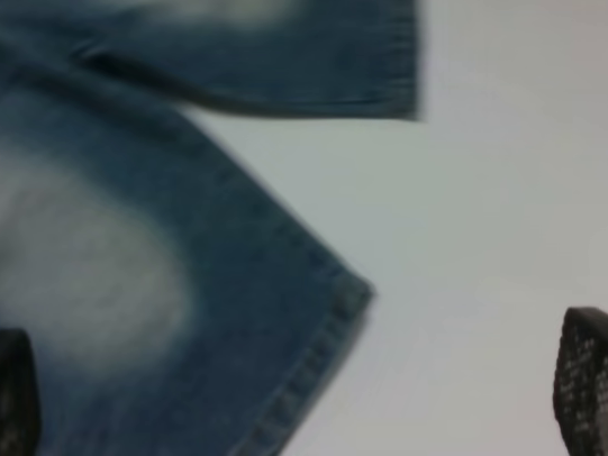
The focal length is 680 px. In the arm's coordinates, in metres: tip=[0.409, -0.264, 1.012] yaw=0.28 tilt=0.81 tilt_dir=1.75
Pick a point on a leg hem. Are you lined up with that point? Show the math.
Leg hem: pixel (317, 355)
Where the gripper would land if lowered straight down: (224, 445)
Error right in the picture ≈ 0.051 m
Error up in the picture ≈ 0.048 m
Picture right, in the arm's axes = (cos(yaw), sin(yaw)) = (cos(0.28), sin(0.28)) = (0.961, 0.276)
Picture up, in the arm's axes = (-sin(yaw), cos(yaw)) = (-0.276, 0.961)
Move = error right · picture right + error up · picture up = 0.051 · (0.961, 0.276) + 0.048 · (-0.276, 0.961) = (0.036, 0.060) m
Goal = tip + move = (0.409, -0.264) + (0.036, 0.060) = (0.445, -0.204) m
Distance to move = √(0.036² + 0.060²) = 0.070 m
Lined up (within 0.02 m)? 0.070 ≥ 0.02, so no
